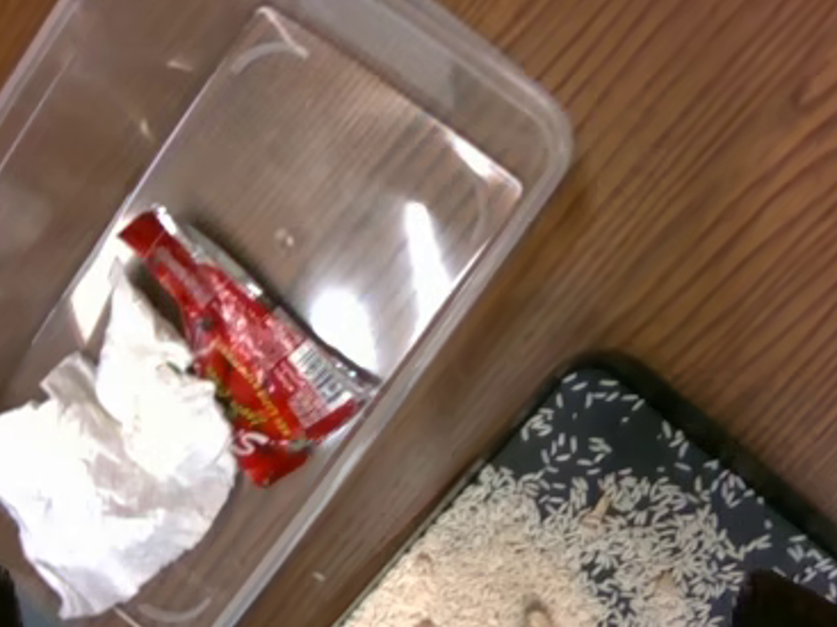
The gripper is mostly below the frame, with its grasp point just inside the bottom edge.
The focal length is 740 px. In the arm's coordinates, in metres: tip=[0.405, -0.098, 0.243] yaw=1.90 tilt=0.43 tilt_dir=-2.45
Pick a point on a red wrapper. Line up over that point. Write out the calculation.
Red wrapper: pixel (295, 393)
Where the gripper would land: (462, 399)
Gap right in the picture: about -0.075 m
Gap up in the picture: about 0.003 m
Picture right, in the arm's axes = (cos(yaw), sin(yaw)) = (cos(1.90), sin(1.90)) = (-0.323, 0.946)
Picture up, in the arm's axes = (-sin(yaw), cos(yaw)) = (-0.946, -0.323)
Move = gap right * picture right + gap up * picture up = -0.075 * (-0.323, 0.946) + 0.003 * (-0.946, -0.323) = (0.021, -0.072) m
Goal = tip + move = (0.405, -0.098) + (0.021, -0.072) = (0.426, -0.170) m
Distance to move = sqrt(0.021^2 + (-0.072)^2) = 0.075 m
Lined up already (within 0.02 m)? 0.075 >= 0.02, so no
